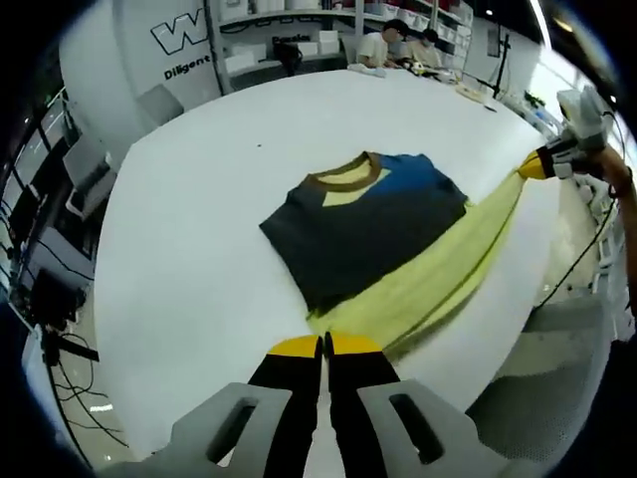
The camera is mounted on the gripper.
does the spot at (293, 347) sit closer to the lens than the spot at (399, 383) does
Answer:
No.
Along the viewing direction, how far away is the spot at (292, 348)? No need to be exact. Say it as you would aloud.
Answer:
Nine centimetres.
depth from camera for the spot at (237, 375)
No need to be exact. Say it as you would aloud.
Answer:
Twelve centimetres.
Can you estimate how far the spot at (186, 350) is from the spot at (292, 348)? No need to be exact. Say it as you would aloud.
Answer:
Ten centimetres.
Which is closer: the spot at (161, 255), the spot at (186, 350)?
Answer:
The spot at (186, 350).
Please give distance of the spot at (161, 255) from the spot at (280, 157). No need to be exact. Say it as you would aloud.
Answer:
Sixteen centimetres.
